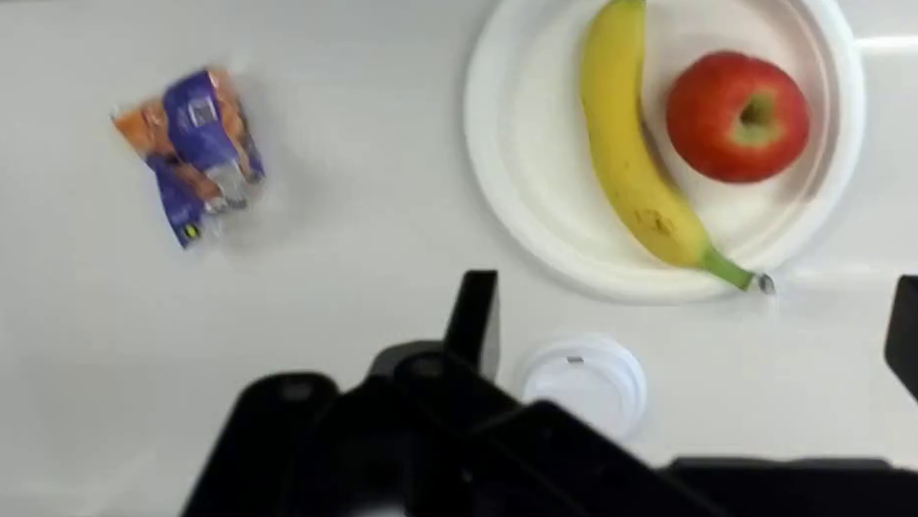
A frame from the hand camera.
- To centre the apple in a zoomed-in view, which direction should the image itself be dragged, right or left?
= left
- Turning the image 90 degrees clockwise, in which half would the apple land, top or bottom?
= bottom
- If the goal is to get the banana farther from the photo's vertical midline, should I tap its left or right side?
= left
- If the arm reached for the image centre instead of the banana, which way would it be off from the banana, left or right?
= left
